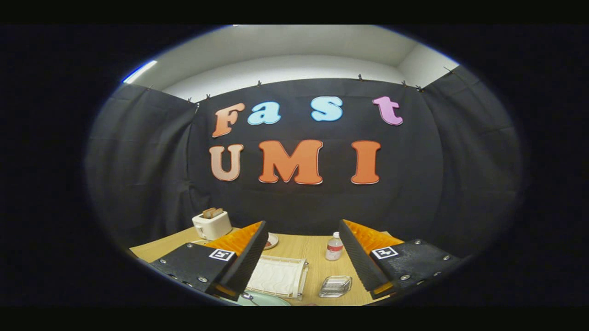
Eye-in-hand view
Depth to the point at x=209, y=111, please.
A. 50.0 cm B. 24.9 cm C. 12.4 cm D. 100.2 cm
D
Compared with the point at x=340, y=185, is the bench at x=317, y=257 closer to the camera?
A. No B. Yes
B
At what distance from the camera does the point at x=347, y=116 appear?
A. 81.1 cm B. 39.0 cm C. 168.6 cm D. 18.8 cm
A
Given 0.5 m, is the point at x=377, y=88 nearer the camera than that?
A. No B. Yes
A
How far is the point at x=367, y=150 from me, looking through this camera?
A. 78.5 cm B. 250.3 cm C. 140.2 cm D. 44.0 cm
A
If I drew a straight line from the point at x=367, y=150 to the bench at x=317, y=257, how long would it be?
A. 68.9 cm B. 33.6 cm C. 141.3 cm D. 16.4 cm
A
